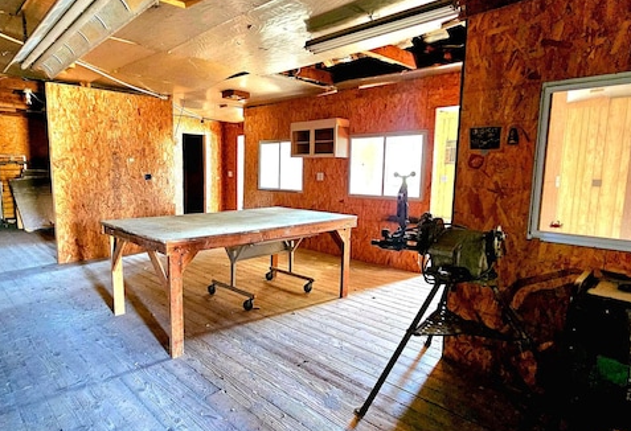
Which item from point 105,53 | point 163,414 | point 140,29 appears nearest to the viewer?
point 163,414

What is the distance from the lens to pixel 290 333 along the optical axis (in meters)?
3.02

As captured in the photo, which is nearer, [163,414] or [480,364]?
[163,414]

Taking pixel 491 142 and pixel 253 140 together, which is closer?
pixel 491 142

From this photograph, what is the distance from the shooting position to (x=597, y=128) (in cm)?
225

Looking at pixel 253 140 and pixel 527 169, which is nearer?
pixel 527 169

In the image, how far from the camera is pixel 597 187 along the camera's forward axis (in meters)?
2.25

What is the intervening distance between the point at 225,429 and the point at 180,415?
0.95 ft

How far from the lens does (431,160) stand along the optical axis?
4878 mm

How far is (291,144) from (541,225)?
4.77 m

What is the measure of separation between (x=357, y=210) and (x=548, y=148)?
368 centimetres

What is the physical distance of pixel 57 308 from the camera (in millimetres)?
3460

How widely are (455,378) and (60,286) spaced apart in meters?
4.28

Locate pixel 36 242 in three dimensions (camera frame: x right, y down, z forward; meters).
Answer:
(-5.06, 0.50, 6.49)

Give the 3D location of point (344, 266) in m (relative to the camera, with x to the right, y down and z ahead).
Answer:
(0.32, 0.57, 3.97)

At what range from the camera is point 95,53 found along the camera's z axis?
12.9 ft

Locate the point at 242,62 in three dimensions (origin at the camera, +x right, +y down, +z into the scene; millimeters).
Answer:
(-836, -1748, 4211)

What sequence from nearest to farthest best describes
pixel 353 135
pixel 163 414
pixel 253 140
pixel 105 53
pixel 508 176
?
pixel 163 414 → pixel 508 176 → pixel 105 53 → pixel 353 135 → pixel 253 140

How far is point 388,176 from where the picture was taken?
5.43 metres

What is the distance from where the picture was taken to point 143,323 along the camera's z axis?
317 centimetres

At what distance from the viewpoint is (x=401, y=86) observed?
16.9 feet

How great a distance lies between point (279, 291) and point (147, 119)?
3.71 meters

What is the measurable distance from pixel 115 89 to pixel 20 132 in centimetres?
442
